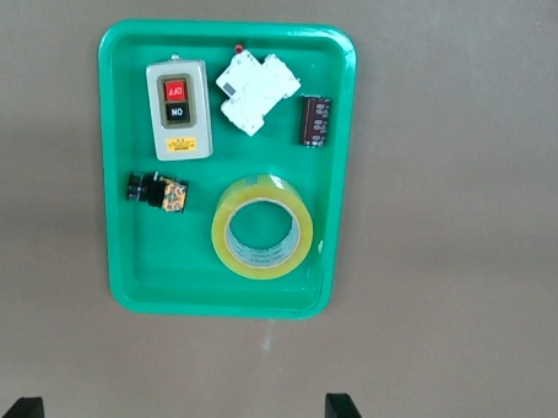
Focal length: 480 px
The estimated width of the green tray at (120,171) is 26.4 centimetres.
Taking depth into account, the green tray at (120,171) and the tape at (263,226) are 17.7 centimetres apart.
